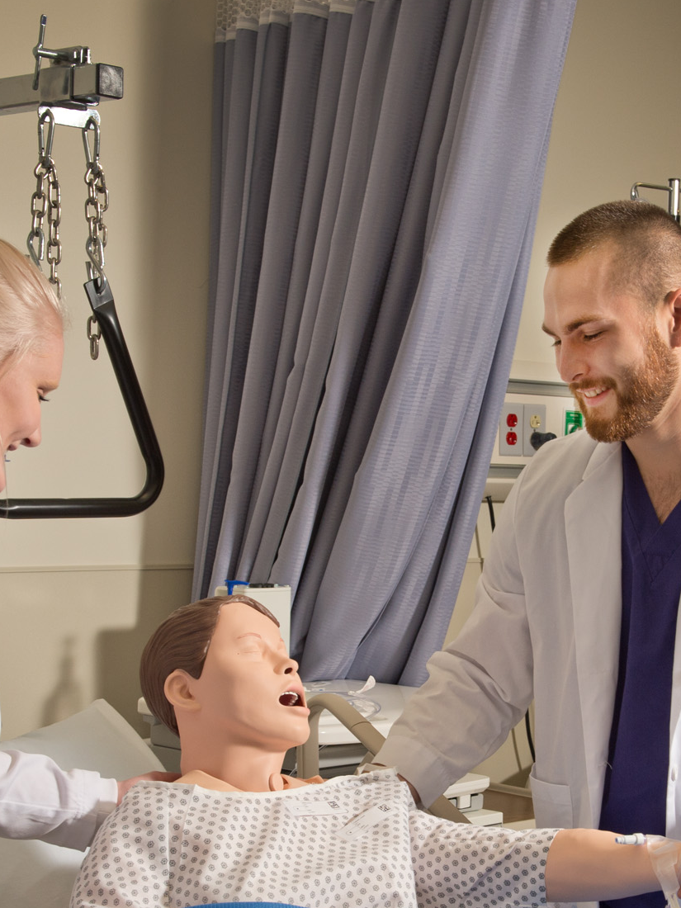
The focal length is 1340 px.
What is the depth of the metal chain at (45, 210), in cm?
184.7
